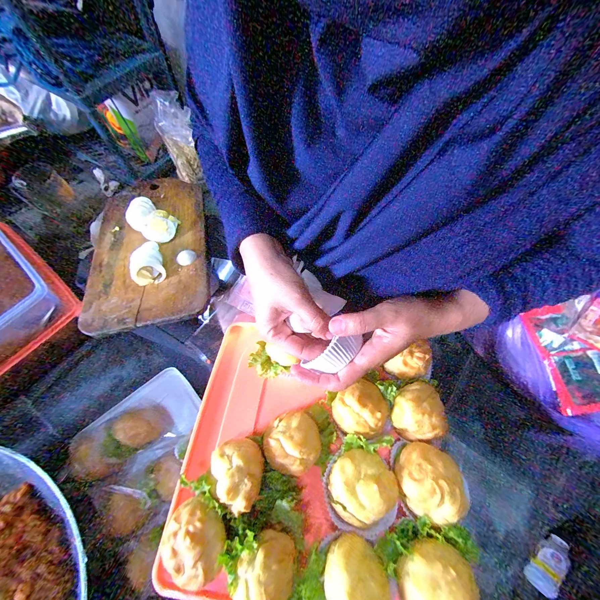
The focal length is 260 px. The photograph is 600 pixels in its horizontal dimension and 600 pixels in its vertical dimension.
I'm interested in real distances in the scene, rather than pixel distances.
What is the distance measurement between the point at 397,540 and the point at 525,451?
341 mm

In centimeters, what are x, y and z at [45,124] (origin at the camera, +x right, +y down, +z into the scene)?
(-57.6, -39.6, 58.9)

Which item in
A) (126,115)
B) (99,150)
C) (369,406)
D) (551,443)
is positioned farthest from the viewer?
(99,150)

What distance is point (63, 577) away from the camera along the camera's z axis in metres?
0.324

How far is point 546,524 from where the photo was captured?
1.307 feet

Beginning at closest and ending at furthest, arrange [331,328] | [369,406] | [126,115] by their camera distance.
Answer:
[331,328]
[369,406]
[126,115]

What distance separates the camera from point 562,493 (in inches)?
15.34

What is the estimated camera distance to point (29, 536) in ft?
1.094

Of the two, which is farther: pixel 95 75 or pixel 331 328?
pixel 95 75

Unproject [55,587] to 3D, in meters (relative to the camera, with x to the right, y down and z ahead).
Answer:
(-0.298, 0.350, 0.317)

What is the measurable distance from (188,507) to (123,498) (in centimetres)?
20.1

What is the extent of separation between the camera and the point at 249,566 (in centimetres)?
21.9

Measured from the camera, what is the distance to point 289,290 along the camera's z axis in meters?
0.230

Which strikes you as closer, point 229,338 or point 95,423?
point 229,338

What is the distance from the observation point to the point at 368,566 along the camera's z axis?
0.226 meters

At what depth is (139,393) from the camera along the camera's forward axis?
0.448 metres

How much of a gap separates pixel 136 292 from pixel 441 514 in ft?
1.467

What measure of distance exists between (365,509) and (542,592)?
358mm

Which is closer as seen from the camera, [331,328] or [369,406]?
[331,328]

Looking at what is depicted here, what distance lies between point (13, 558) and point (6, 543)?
0.78 inches

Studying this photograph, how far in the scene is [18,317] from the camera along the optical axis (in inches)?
14.54

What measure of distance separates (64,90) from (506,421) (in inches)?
37.12

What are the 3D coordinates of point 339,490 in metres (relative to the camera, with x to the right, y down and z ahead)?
(0.039, 0.185, 0.253)
